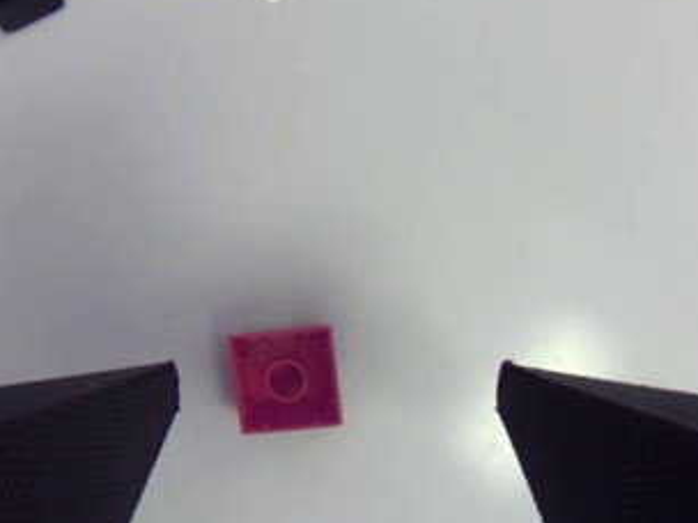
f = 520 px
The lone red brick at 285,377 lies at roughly 16.3 centimeters from the camera.
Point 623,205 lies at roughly 18.9 centimeters from the camera.
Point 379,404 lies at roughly 17.9 centimeters from the camera.
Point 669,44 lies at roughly 19.6 centimeters from the camera.
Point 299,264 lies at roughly 18.2 centimeters from the camera.
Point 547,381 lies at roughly 8.5 centimeters from the camera.
